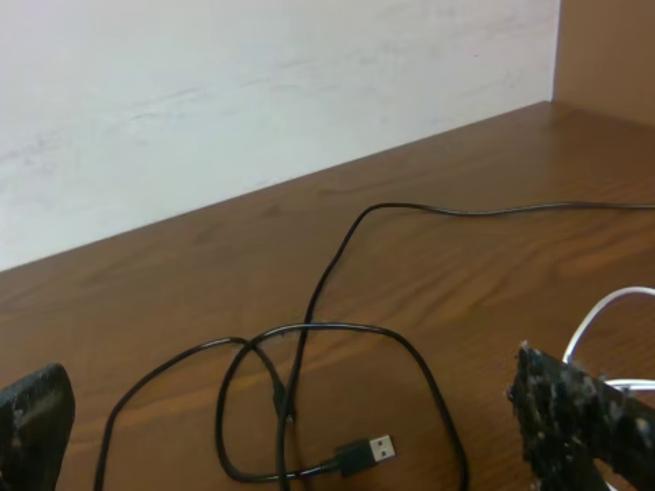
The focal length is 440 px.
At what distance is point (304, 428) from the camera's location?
0.939 ft

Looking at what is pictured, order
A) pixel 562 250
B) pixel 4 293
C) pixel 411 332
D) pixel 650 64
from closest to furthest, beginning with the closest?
pixel 411 332
pixel 562 250
pixel 4 293
pixel 650 64

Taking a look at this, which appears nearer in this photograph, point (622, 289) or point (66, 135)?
point (622, 289)

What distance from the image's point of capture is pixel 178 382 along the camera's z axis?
13.18 inches

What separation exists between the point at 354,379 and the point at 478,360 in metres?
0.085

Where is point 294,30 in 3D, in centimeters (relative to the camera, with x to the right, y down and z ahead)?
(-4.1, -26.1, 53.3)

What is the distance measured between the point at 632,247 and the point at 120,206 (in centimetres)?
55.2

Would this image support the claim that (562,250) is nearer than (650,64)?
Yes

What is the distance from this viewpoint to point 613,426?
7.2cm

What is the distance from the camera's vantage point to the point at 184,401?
317mm

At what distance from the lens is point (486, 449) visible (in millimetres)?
260

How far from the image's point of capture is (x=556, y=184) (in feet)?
1.638

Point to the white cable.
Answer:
(635, 289)

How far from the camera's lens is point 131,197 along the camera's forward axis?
55.7 cm

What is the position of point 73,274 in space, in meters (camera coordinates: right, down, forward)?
(-0.308, 0.036, 0.505)

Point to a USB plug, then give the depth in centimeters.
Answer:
(374, 448), 26.0 centimeters

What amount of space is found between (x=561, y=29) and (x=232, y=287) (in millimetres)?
590

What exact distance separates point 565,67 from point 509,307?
479mm

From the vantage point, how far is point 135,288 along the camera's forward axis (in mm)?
456
